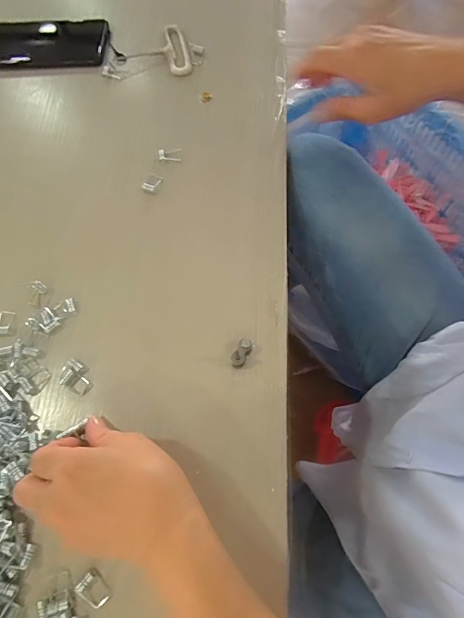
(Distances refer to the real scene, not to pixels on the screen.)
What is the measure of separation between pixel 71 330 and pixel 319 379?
2.576 ft

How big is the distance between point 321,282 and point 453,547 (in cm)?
28.3

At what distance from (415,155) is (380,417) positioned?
29.97 inches

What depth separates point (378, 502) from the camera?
0.331 metres

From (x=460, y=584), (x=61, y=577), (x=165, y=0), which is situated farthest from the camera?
(x=165, y=0)

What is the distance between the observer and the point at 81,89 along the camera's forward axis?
443 millimetres

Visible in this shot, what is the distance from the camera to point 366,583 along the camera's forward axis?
361 millimetres

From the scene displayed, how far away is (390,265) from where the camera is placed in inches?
15.60

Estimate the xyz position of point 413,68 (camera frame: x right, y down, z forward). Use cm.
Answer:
(13.5, -17.9, 28.5)

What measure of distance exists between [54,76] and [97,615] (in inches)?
21.00

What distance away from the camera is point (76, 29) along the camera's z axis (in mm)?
465

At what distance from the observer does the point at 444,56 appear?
28.3cm

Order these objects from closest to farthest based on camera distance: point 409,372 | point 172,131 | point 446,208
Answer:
1. point 409,372
2. point 172,131
3. point 446,208

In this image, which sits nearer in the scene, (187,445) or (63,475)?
(63,475)

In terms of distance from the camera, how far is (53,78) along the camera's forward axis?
1.477 ft

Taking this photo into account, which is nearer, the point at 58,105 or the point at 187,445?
the point at 187,445

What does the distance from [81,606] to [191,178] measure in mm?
367

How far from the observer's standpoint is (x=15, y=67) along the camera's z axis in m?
0.462

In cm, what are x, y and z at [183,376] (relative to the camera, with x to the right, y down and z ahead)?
(-4.0, 5.6, 31.7)

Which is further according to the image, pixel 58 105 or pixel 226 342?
pixel 58 105

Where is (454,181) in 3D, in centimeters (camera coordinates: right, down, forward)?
(50.7, -29.1, 87.5)

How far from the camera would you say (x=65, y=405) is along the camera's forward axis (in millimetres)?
314

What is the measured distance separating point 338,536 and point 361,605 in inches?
2.30
